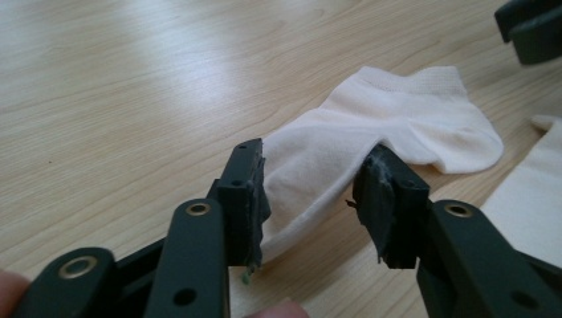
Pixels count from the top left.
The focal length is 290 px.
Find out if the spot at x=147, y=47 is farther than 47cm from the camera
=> No.
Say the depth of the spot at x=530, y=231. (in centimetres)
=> 13.0cm.
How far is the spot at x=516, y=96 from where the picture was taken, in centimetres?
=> 19.3cm.
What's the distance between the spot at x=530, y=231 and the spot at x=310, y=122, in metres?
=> 0.118m.
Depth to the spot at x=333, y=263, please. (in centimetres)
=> 12.4cm.
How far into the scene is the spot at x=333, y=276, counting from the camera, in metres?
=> 0.121m.
